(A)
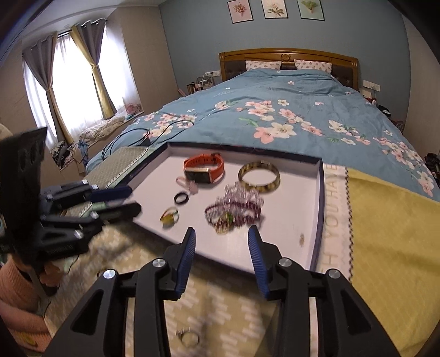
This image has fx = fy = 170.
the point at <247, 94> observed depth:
82 cm
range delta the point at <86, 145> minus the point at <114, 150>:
73 cm
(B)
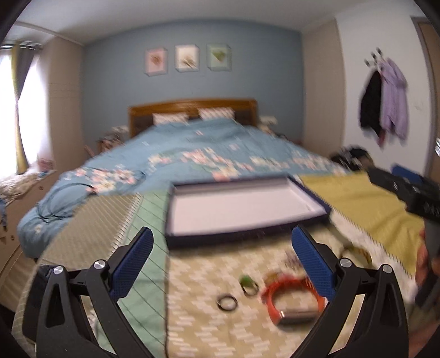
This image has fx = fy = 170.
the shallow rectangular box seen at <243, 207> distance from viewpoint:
35 cm
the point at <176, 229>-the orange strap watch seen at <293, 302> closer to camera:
the orange strap watch seen at <293, 302>
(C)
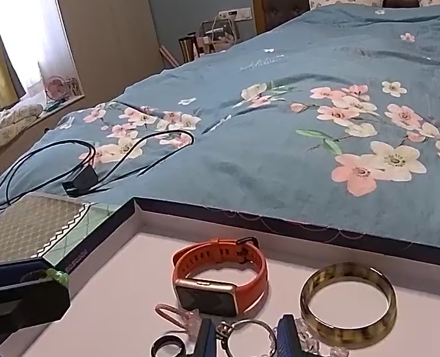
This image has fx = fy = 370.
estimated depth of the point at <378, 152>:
50 cm
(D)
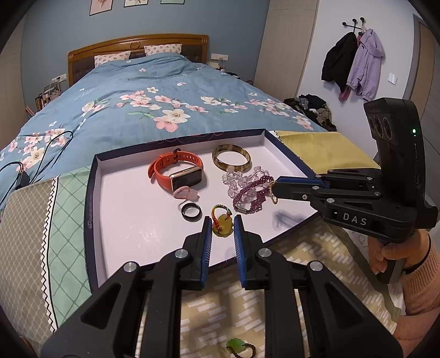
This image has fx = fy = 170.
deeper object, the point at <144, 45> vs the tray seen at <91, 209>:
the point at <144, 45>
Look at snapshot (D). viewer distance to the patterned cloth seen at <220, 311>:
11 cm
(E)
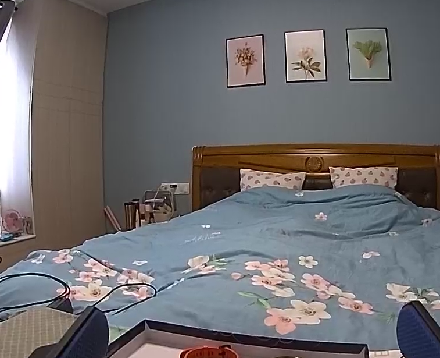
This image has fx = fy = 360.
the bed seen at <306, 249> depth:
116 cm
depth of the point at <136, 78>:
297 cm
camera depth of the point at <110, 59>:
309 cm
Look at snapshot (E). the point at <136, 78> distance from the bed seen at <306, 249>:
236 cm
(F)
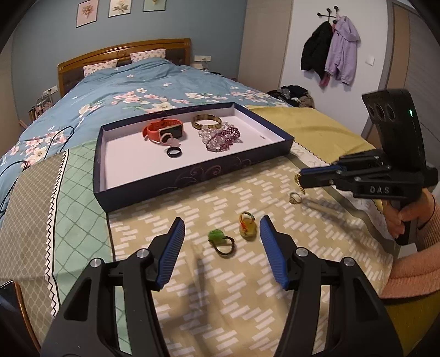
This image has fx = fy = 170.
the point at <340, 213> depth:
19 cm
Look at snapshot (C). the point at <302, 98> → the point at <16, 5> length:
243 cm
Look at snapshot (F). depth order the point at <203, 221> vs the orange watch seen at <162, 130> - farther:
the orange watch seen at <162, 130>
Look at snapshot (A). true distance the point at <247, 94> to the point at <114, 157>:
75 cm
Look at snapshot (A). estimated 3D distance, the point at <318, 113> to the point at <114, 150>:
110 cm
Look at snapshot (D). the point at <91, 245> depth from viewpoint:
11 cm
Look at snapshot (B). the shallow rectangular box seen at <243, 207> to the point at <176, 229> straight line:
14 cm
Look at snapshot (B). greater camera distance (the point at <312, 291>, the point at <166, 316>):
the point at <312, 291>
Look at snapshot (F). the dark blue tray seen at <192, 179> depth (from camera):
20 cm
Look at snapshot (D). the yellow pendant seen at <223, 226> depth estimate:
13 cm
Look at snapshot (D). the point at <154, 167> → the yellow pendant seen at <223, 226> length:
13 cm
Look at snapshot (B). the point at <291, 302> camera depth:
15 cm
